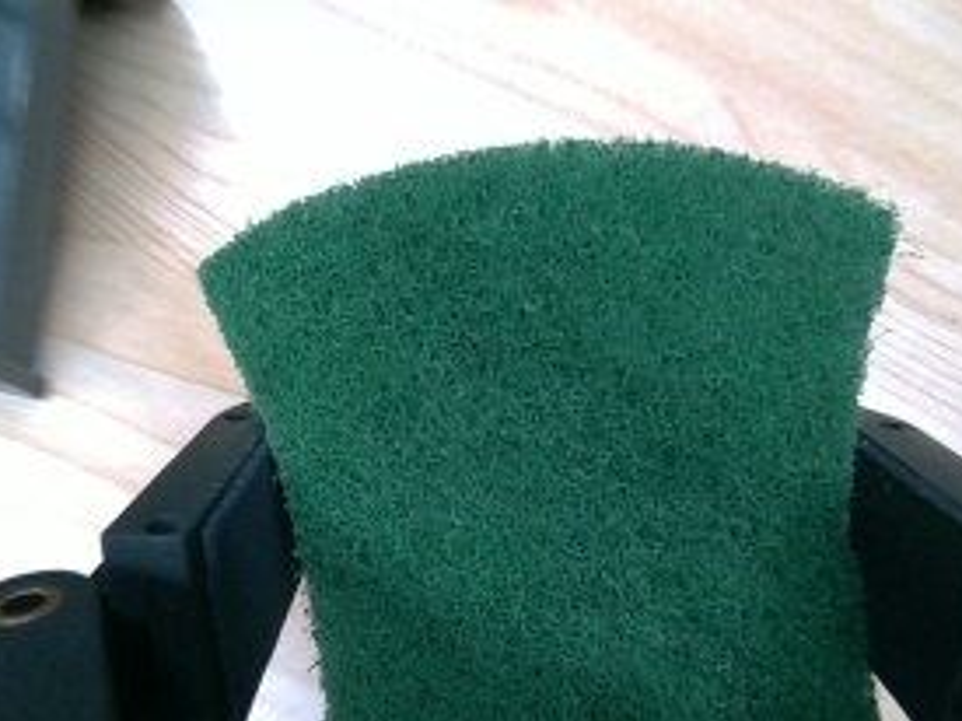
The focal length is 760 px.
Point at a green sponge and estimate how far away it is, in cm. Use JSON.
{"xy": [543, 323], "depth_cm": 7.5}
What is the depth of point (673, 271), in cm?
7.4
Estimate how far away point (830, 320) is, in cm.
7.6
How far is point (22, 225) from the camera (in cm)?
14.0
